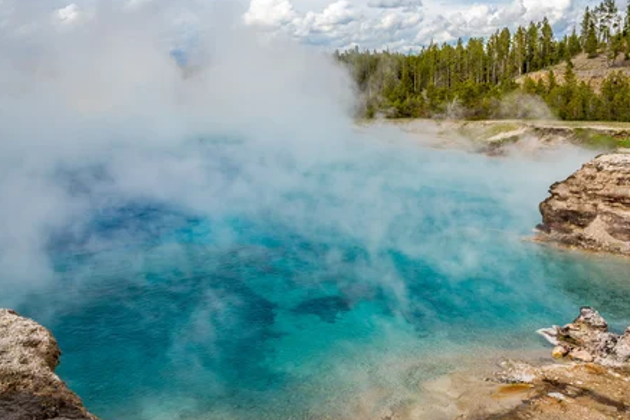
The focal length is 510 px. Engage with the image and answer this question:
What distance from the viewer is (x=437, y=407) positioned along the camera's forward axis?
588 inches

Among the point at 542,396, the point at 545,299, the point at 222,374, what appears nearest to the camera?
the point at 542,396

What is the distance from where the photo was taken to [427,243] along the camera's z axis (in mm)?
31170

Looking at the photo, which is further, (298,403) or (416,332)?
(416,332)

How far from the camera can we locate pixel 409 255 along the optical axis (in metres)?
29.5

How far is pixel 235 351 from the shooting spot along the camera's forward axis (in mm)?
19896

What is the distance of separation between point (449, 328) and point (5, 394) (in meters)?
15.5

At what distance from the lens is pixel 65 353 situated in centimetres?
2000

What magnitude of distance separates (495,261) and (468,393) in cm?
1357

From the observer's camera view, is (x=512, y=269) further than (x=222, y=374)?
Yes

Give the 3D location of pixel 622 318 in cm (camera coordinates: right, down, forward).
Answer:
(1271, 451, 2012)

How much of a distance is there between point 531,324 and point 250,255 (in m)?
16.3

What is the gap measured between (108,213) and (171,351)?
75.2 feet

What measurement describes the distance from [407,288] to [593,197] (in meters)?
12.3

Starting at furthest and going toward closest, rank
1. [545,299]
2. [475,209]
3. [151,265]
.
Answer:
[475,209], [151,265], [545,299]

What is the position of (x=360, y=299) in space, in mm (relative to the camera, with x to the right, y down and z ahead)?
(2166, 4233, 23940)

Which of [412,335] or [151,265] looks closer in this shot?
[412,335]

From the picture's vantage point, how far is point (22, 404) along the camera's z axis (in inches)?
351

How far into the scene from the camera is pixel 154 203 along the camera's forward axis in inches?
1689

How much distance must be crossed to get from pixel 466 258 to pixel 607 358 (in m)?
12.1

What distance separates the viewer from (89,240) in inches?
1327

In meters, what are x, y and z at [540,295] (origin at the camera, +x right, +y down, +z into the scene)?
(10.44, 3.98, 22.83)

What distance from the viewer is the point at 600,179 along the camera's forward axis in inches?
1069
